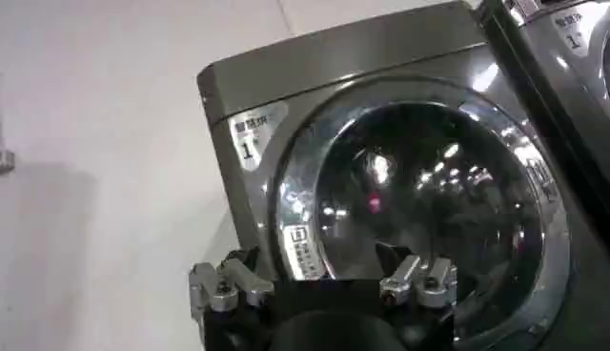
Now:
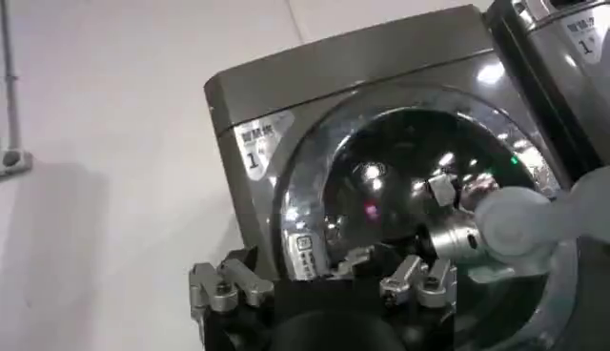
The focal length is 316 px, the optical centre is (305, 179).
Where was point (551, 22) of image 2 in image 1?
[540, 17]
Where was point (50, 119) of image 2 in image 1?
[34, 117]
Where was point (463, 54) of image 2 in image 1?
[458, 48]
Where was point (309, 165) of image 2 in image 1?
[305, 157]
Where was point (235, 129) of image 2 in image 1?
[229, 120]
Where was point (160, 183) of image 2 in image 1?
[149, 183]
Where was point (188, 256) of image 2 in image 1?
[178, 257]
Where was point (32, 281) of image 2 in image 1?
[13, 285]
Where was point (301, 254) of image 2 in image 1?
[295, 245]
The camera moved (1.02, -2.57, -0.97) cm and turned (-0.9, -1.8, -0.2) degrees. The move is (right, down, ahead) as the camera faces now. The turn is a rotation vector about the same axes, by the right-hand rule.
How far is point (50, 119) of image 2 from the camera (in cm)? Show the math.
Match in image 1: (34, 117)
Lens distortion: small
With the camera's turn undone = (34, 117) rotated by (0.9, 1.8, 0.2) degrees = (50, 113)
Shift in y = 113 - 119 = -6 px, too small to triangulate
Depth by eye ≈ 146.0 cm
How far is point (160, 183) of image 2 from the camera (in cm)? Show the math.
Match in image 1: (149, 183)
Lens distortion: small
With the camera's turn undone = (149, 183) rotated by (0.9, 1.8, 0.2) degrees = (161, 177)
Shift in y = 177 - 183 = -6 px, too small to triangulate
Depth by eye ≈ 138.2 cm
